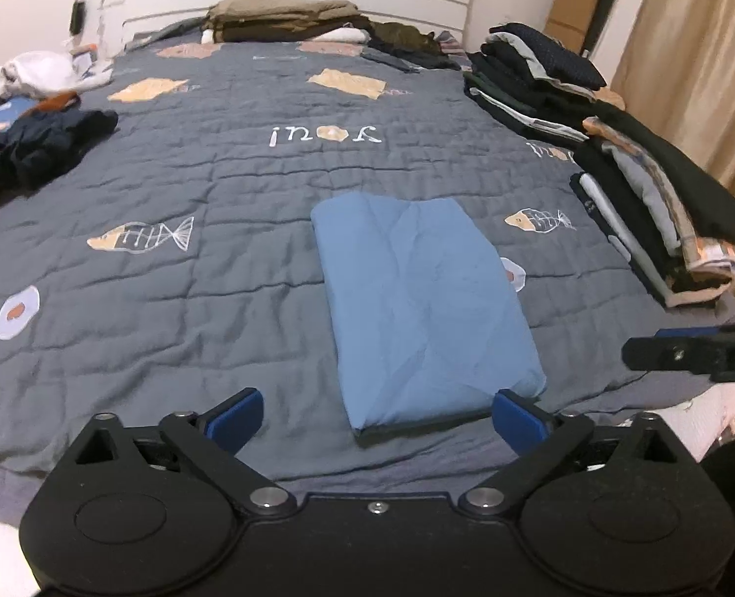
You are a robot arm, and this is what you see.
### For this image, determine the depth of the folded blue garment near (x=417, y=297). A rough figure will do. Tell me briefly.
Looks like 32 cm.

### Find the real distance, not the image one, between the spot at pixel (x=501, y=359) and the folded blue garment near (x=417, y=297). A rough figure will do. Answer in a sentence.
It's about 9 cm.

### the depth at the spot at pixel (x=219, y=8)? A rough figure will do. Answer in a sentence.
The camera is 102 cm from the spot at pixel (x=219, y=8).

### Which of these is closer to the viewer: the spot at pixel (x=475, y=19) or the spot at pixel (x=501, y=359)? Answer in a sentence.
The spot at pixel (x=501, y=359) sits closer.

### Tell me how far into the scene the spot at pixel (x=343, y=78) sits, measured from the camera. A rough figure will do. Answer in a sentence.
It's 88 cm away.

### Give the depth of the spot at pixel (x=180, y=420) relative to the camera. A rough figure will do. Tell me briefly.
8 cm, roughly.

### How far does the camera sit from the spot at pixel (x=643, y=289)? A rough figure will do. Answer in a sentence.
It's 46 cm away.

### Find the distance between the spot at pixel (x=573, y=235) and the camera. A rough figure will do. Tell me briefly.
Looks like 51 cm.

